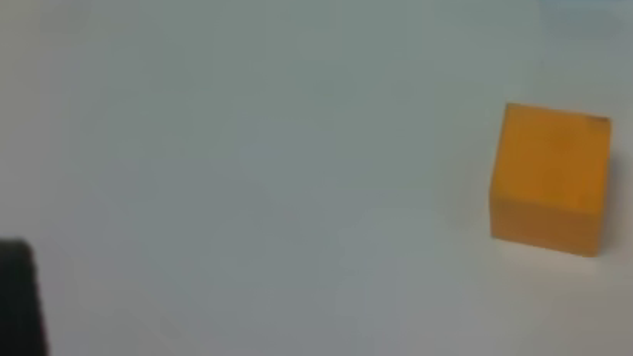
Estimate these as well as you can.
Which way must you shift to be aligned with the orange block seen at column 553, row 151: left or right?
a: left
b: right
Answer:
b
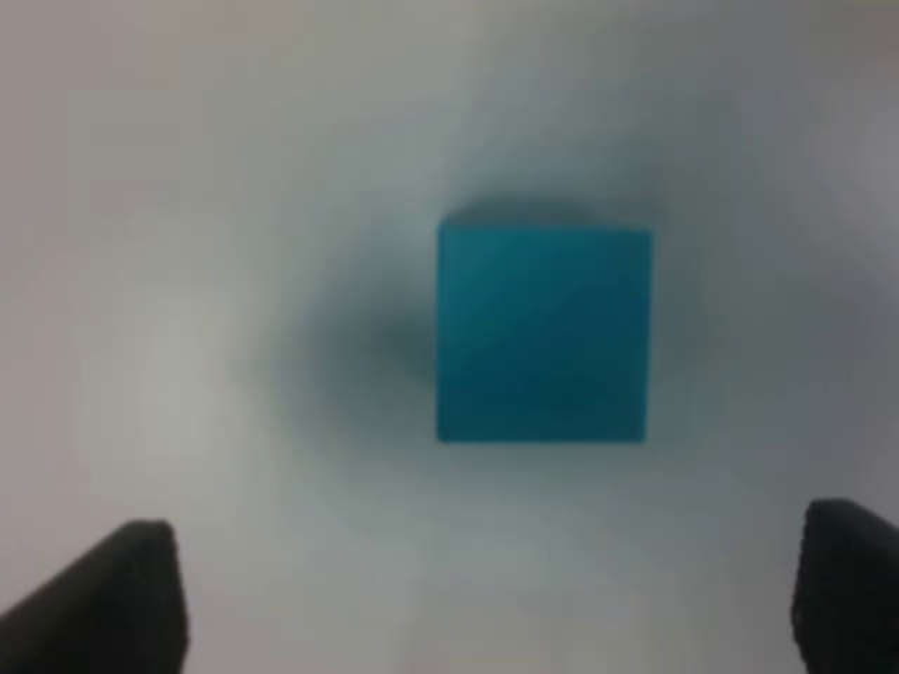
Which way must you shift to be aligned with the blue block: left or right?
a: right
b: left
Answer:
a
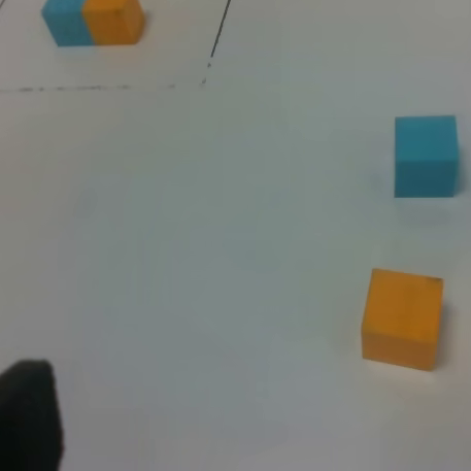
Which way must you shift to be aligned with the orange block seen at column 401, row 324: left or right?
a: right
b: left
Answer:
a
